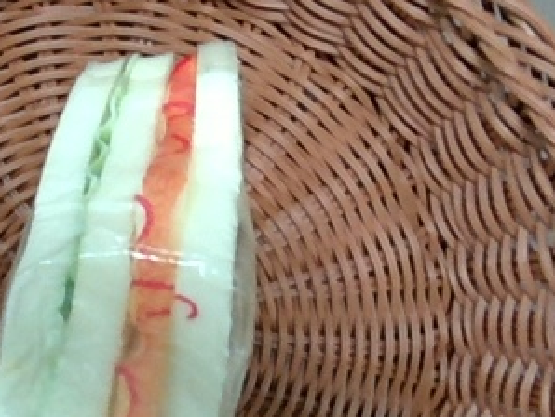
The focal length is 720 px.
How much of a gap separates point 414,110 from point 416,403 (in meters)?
0.095

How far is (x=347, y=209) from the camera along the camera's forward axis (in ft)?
0.773

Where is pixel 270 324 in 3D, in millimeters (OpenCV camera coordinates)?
(-2, 38, 237)

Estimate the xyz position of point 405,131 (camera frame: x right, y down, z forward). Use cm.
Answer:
(3.9, -2.4, 23.4)

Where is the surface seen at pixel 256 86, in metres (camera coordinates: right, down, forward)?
(-0.007, -0.038, 0.235)

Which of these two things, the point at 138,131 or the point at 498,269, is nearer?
the point at 138,131

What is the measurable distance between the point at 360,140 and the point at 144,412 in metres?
0.127

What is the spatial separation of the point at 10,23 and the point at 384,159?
0.126 metres

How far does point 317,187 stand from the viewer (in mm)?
237

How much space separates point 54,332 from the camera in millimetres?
147

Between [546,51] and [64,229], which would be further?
[546,51]

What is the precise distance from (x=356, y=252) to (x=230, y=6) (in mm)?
88

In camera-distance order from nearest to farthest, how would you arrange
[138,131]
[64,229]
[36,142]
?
[64,229] → [138,131] → [36,142]

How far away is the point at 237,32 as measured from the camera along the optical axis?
232mm

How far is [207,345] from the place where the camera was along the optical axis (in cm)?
15.2

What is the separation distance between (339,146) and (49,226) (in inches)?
4.08

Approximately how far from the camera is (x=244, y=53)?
9.19 inches

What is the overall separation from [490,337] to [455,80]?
0.078m

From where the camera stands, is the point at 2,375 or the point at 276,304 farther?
the point at 276,304

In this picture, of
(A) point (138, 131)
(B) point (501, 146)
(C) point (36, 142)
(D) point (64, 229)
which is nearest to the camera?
(D) point (64, 229)

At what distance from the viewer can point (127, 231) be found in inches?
6.46

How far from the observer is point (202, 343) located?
0.497 feet

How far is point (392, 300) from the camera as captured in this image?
237 mm
